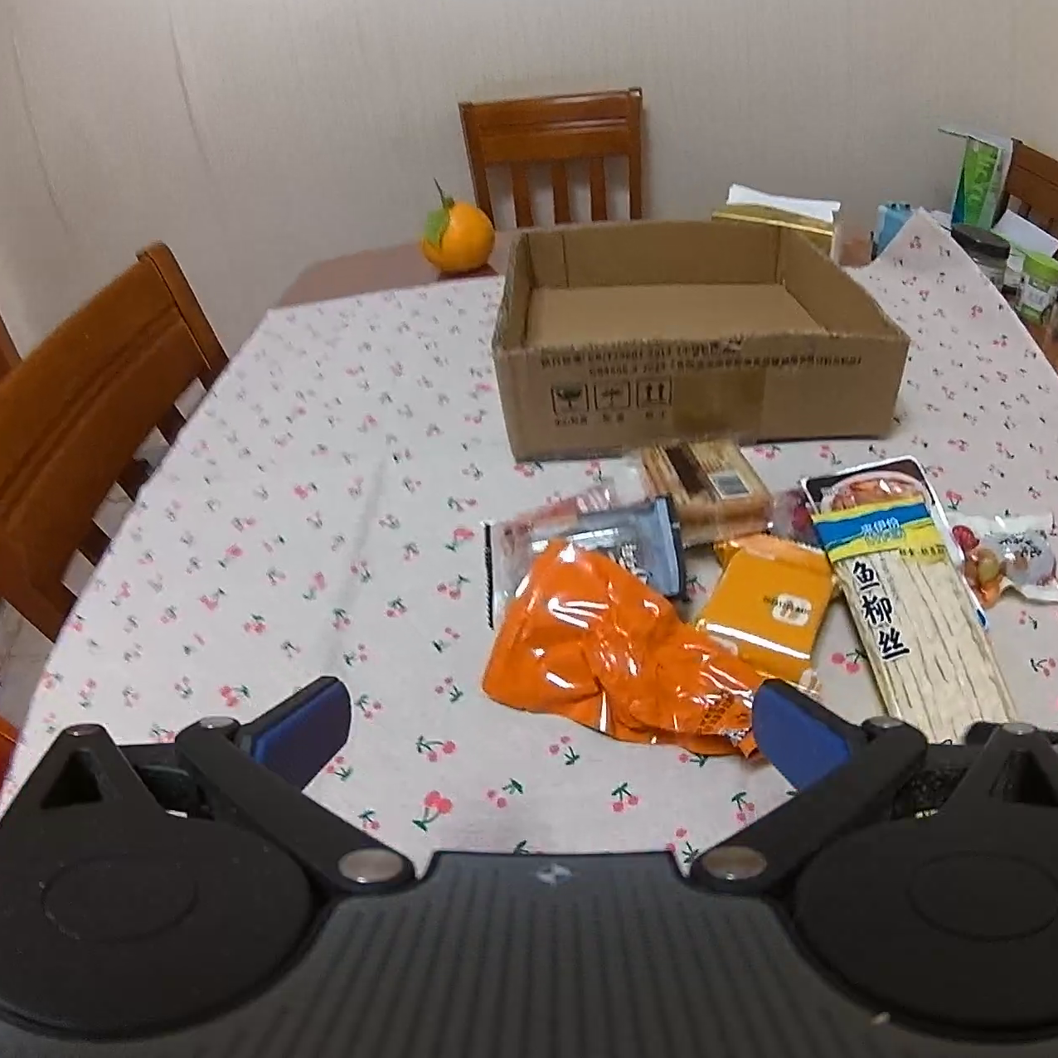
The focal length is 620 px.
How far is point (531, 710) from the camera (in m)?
0.261
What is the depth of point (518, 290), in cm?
44.6
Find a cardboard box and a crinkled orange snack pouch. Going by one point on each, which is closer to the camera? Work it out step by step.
Cardboard box: at (640, 352), depth ≈ 32.6 cm
Crinkled orange snack pouch: at (594, 647), depth ≈ 24.6 cm
Depths: 24.6 < 32.6
Answer: crinkled orange snack pouch
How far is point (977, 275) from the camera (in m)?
0.478
